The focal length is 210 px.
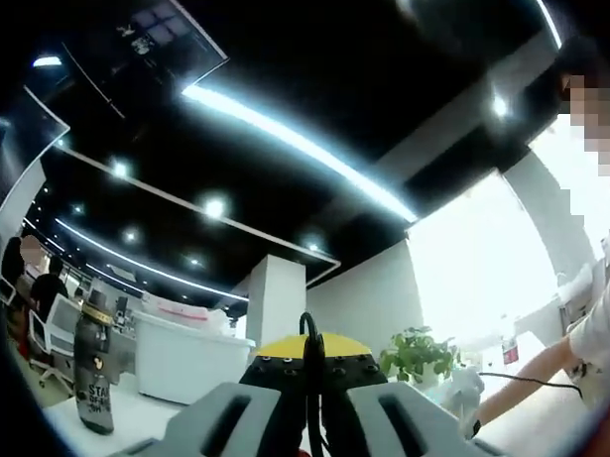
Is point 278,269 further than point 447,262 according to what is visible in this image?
Yes

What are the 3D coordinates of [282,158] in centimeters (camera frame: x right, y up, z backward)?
(-27.3, 82.7, -235.7)

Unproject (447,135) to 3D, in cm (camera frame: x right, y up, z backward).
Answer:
(167.7, 112.6, -187.6)

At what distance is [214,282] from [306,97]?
14.756 ft

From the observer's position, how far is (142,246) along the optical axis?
144.73 inches

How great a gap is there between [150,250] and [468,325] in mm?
5838

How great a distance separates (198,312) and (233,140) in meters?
2.090

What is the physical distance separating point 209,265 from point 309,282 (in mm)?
2253

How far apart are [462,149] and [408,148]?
0.811 m

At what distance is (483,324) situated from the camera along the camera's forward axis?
4.919 feet

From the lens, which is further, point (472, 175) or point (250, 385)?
point (472, 175)

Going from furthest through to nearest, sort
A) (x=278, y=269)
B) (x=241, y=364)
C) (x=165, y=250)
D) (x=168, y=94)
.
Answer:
(x=165, y=250)
(x=278, y=269)
(x=168, y=94)
(x=241, y=364)

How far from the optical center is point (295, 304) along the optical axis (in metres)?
3.139

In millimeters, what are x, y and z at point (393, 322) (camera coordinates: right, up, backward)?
(1257, -1355, -2596)

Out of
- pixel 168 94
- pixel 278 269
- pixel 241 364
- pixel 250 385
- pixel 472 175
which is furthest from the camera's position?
pixel 278 269

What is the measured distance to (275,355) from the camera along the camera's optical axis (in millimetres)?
77

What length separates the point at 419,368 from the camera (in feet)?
2.310

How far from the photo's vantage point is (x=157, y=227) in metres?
3.263

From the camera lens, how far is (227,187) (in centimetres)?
269.1

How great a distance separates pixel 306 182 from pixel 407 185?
1343 mm

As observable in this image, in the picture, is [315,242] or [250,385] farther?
[315,242]

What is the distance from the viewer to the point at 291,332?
2.820m

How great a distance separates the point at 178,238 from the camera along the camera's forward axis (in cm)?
349.7
